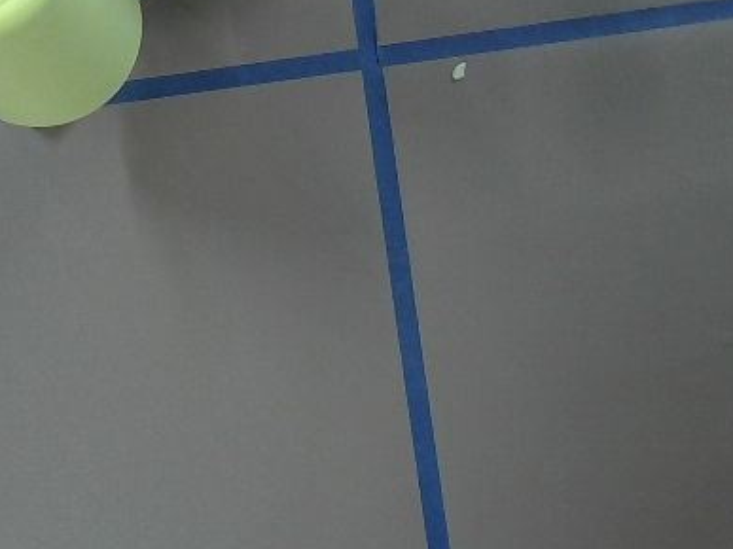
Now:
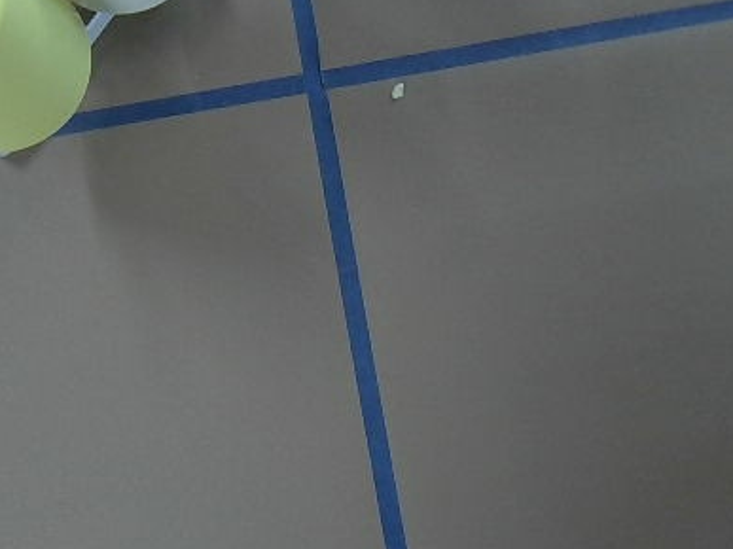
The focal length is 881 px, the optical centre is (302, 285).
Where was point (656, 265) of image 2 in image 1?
[725, 267]
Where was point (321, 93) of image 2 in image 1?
[376, 70]
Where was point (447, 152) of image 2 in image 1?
[509, 139]
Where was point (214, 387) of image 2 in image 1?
[253, 380]
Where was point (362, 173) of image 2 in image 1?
[418, 158]
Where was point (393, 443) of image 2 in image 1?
[440, 446]
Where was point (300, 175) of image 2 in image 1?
[351, 158]
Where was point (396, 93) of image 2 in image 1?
[457, 73]
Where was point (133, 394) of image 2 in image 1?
[167, 385]
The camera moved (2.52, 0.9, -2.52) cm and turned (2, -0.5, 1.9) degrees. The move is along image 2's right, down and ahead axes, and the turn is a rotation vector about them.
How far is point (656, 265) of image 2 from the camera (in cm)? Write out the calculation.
Same point in image 1: (725, 267)
Lens distortion: small
Corrected for the turn = (725, 267) rotated by (-2, 0.5, -1.9) degrees = (734, 284)
Disparity in x = 734 - 656 = 78 px
Pixels from centre = 734 - 302 = 432 px
Depth = (focal length * move right - pixels from centre * move ahead) / disparity = (881 * 2.52 - 432 * (-2.52)) / 78 = (2220.12 - (-1088.64)) / 78 = 3308.76 / 78 = 42.4 cm
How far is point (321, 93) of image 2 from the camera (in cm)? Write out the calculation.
Same point in image 1: (376, 70)
Lens distortion: small
Corrected for the turn = (376, 70) rotated by (-2, 0.5, -1.9) degrees = (377, 100)
Disparity in x = 377 - 321 = 56 px
Pixels from centre = 377 - 302 = 75 px
Depth = (focal length * move right - pixels from centre * move ahead) / disparity = (881 * 2.52 - 75 * (-2.52)) / 56 = (2220.12 - (-189)) / 56 = 2409.12 / 56 = 43.0 cm
